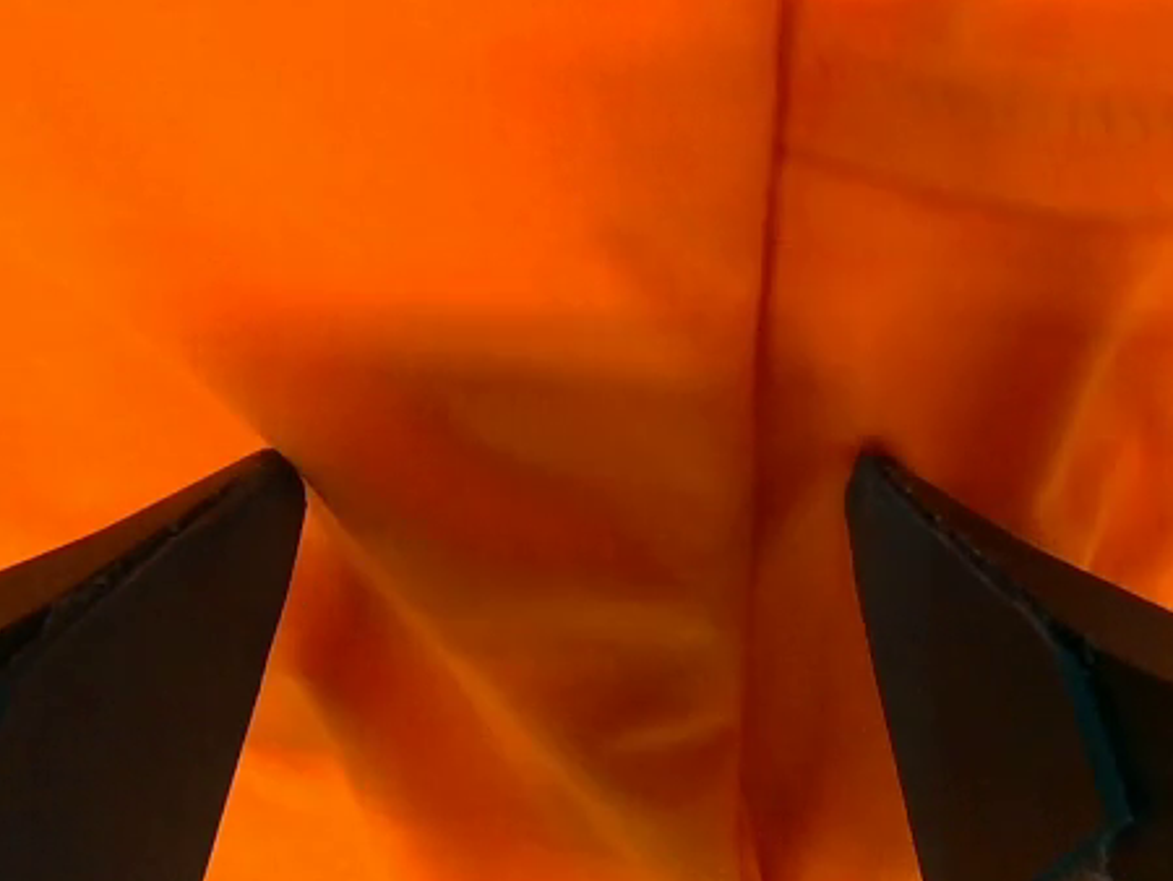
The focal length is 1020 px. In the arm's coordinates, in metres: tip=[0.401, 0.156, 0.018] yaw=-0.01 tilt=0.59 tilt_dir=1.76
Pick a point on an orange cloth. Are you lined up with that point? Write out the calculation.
Orange cloth: pixel (553, 131)
Going straight down, the gripper lands at: (572, 481)
Gap right in the picture ≈ -0.001 m
Gap up in the picture ≈ 0.050 m
Picture right, in the arm's axes = (cos(yaw), sin(yaw)) = (cos(-0.01), sin(-0.01)) = (1.000, -0.010)
Picture up, in the arm's axes = (-sin(yaw), cos(yaw)) = (0.010, 1.000)
Move = gap right × picture right + gap up × picture up = -0.001 × (1.000, -0.010) + 0.050 × (0.010, 1.000) = (-0.001, 0.050) m
New position = tip + move = (0.401, 0.156) + (-0.001, 0.050) = (0.400, 0.206) m
Distance to move = √((-0.001)² + 0.050²) = 0.050 m
Lined up (within 0.02 m)? 0.050 ≥ 0.02, so no
